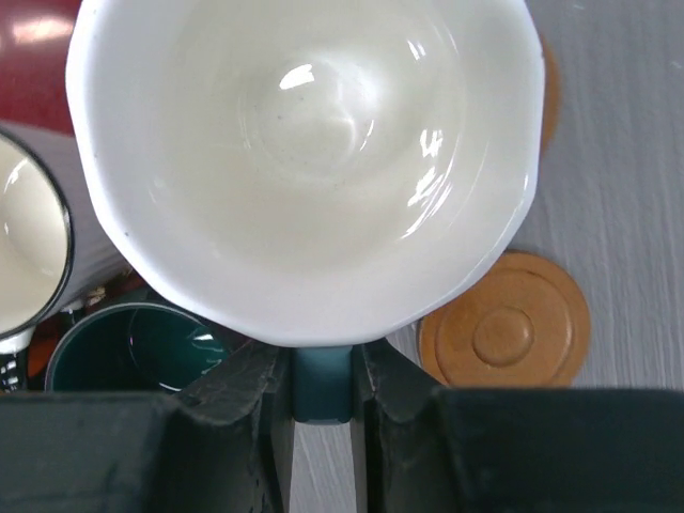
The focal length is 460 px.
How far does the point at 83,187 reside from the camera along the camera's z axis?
0.629 ft

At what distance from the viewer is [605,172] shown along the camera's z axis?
29.0 cm

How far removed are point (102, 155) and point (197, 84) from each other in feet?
0.071

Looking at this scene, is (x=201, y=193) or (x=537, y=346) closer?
(x=201, y=193)

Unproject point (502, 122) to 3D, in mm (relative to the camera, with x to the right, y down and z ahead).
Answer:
(31, -26, 91)

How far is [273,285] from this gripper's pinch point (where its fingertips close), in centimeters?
5.4

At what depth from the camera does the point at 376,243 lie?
98 millimetres

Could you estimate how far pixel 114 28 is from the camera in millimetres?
78

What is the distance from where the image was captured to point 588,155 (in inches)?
11.29

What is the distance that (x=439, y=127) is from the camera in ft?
0.309

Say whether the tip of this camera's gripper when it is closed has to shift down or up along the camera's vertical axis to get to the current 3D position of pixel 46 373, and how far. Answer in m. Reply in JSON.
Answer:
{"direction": "down", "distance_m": 0.031}

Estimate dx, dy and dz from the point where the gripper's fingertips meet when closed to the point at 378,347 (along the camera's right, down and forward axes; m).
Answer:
(0.015, 0.001, -0.044)

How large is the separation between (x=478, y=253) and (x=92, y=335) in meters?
0.188

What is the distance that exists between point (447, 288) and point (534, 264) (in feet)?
0.707

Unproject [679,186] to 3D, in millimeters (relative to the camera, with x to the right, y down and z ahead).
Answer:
(213, -44, 295)

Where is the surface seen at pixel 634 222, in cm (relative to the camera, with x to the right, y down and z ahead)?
(18.6, -2.1, 29.6)

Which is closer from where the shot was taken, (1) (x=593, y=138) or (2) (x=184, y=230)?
(2) (x=184, y=230)

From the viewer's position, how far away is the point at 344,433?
0.307m

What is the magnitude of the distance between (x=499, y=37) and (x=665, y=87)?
26.6cm

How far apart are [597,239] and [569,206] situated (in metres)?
0.030

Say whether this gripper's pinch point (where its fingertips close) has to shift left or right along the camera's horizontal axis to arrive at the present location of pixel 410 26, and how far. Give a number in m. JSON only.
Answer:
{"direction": "right", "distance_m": 0.019}

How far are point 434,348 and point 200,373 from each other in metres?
0.143

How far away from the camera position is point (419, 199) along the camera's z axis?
9.6cm

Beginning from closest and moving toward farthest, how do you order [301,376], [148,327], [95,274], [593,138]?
1. [301,376]
2. [95,274]
3. [148,327]
4. [593,138]

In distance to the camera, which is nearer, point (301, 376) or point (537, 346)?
point (301, 376)

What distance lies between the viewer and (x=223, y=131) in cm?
9.1

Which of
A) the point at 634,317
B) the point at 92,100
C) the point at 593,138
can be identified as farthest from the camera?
the point at 634,317
